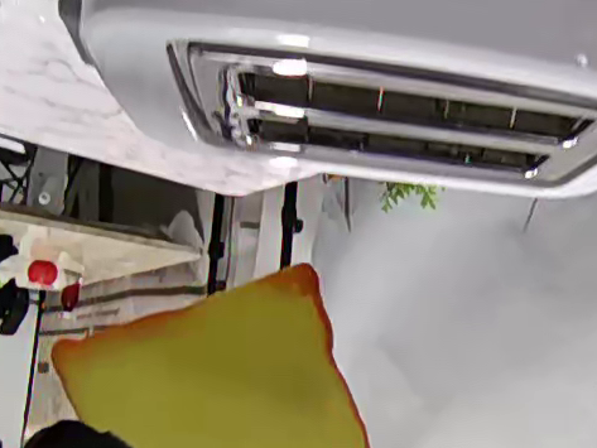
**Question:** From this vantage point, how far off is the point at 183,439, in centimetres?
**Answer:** The depth is 27.1 centimeters.

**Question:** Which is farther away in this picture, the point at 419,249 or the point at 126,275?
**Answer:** Probably the point at 126,275.

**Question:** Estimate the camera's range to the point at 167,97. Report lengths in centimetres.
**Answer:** Maybe 27.8 centimeters.

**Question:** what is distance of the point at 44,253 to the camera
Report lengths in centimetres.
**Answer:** Around 192.4 centimeters.

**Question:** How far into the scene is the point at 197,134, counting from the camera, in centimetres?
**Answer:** Depth: 31.5 centimeters.

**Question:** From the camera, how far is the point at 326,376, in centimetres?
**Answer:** 26.8 centimeters or so.

